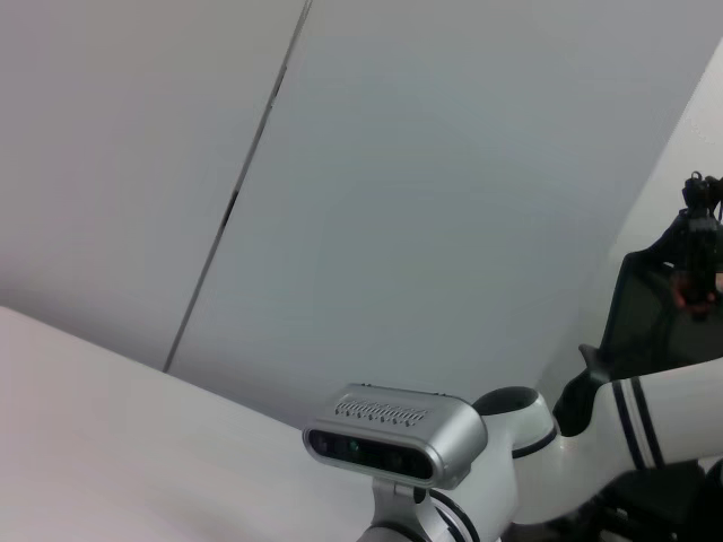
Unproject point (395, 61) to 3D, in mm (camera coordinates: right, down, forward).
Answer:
(42, -213, 686)

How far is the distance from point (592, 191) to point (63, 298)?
0.579 meters

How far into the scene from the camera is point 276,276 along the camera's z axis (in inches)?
29.55

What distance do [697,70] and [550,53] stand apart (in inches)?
5.74

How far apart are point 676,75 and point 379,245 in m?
0.338

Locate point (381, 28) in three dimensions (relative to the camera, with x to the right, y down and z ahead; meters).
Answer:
(0.027, -0.243, 0.678)

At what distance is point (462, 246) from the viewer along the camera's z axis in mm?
736

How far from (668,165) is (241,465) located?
222.4 cm

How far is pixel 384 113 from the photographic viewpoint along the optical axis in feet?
2.299

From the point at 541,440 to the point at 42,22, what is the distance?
2.009ft

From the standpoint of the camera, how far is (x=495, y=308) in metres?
0.755

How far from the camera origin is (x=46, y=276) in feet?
2.484

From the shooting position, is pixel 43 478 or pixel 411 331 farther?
pixel 411 331

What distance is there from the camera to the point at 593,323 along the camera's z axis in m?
2.624

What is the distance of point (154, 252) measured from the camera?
74.7cm

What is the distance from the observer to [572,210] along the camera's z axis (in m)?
0.723

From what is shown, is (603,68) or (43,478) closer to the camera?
(43,478)

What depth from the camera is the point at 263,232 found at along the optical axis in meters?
0.738

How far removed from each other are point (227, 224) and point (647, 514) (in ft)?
5.330

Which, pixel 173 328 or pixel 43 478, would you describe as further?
pixel 173 328

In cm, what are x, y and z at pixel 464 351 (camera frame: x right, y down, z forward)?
(12.4, 8.5, 76.9)
